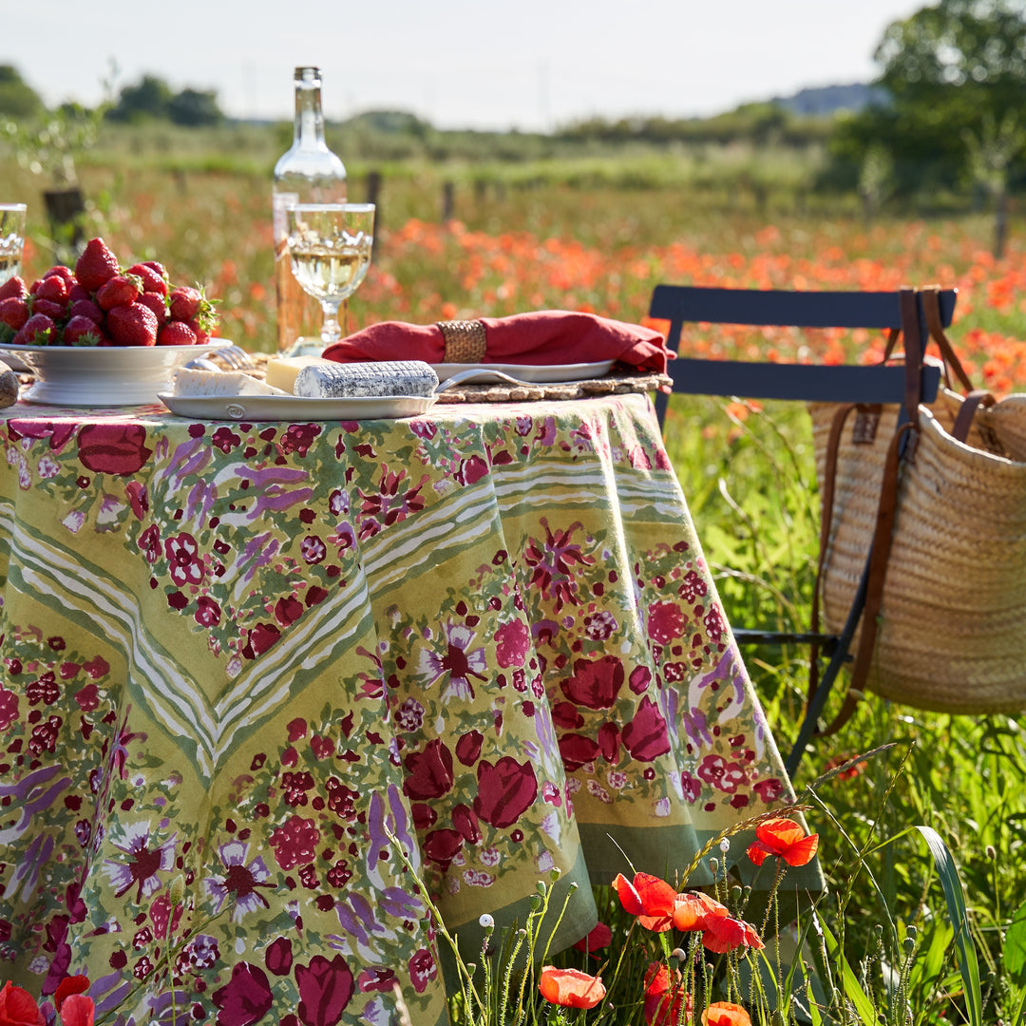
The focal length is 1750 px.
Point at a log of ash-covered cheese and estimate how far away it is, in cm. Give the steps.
Location: (366, 380)
Edge pixels: (295, 382), (437, 376)
Apparent size = √((437 − 295)² + (382 − 376)²) = 142 px
True size ≈ 12.1 cm
Depth = focal length × true size / apparent size = 1750 × 12.1 / 142 = 149.1 cm
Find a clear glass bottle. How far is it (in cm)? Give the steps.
Location: (303, 187)
Edge pixels: (291, 351), (313, 67)
Apparent size = √((313 − 291)² + (351 − 67)²) = 285 px
True size ≈ 33.0 cm
Depth = focal length × true size / apparent size = 1750 × 33.0 / 285 = 202.6 cm
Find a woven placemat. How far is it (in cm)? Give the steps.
Location: (529, 389)
Edge pixels: (213, 356), (671, 384)
Apparent size = √((671 − 213)² + (384 − 356)²) = 459 px
True size ≈ 44.7 cm
Depth = focal length × true size / apparent size = 1750 × 44.7 / 459 = 170.4 cm
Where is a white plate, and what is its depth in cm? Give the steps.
Location: (295, 407)
Edge pixels: (161, 400), (431, 407)
Apparent size = √((431 − 161)² + (407 − 400)²) = 270 px
True size ≈ 22.9 cm
Depth = focal length × true size / apparent size = 1750 × 22.9 / 270 = 148.4 cm
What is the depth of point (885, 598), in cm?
204.7
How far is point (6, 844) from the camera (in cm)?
152.5
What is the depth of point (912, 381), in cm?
198.5
